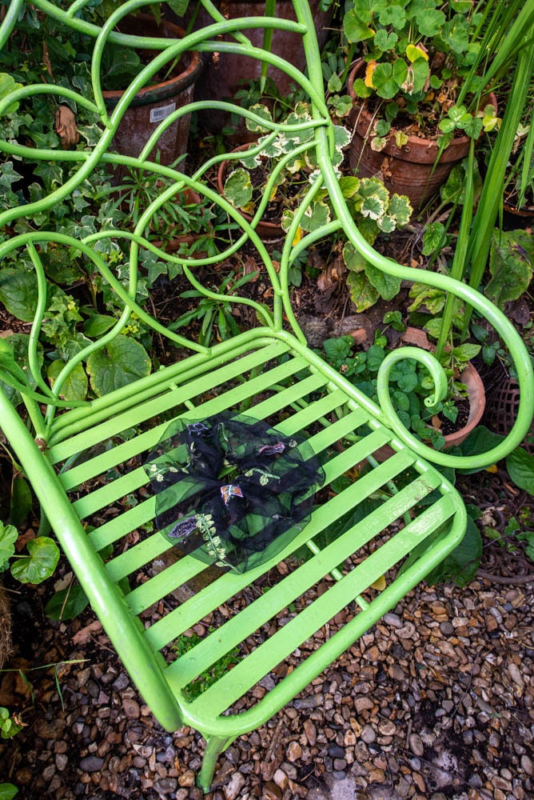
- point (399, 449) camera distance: 28.4 inches
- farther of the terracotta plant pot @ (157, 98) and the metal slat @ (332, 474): the terracotta plant pot
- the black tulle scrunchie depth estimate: 25.3 inches
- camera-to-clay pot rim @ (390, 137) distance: 38.9 inches
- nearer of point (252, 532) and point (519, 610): point (252, 532)
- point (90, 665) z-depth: 31.8 inches
